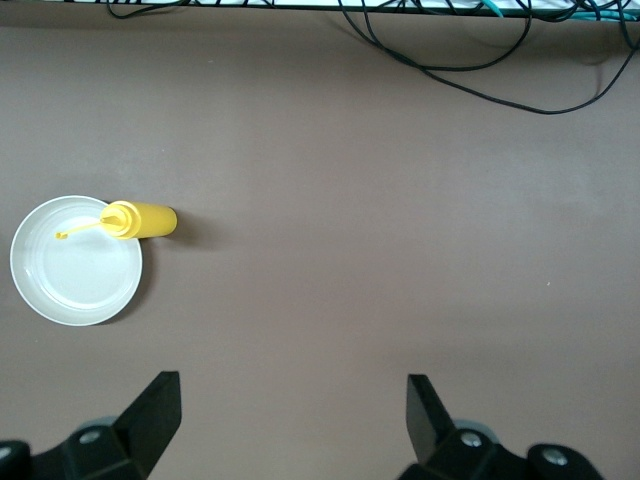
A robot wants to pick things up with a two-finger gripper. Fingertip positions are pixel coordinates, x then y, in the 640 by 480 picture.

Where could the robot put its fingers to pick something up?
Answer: [[128, 246], [129, 193]]

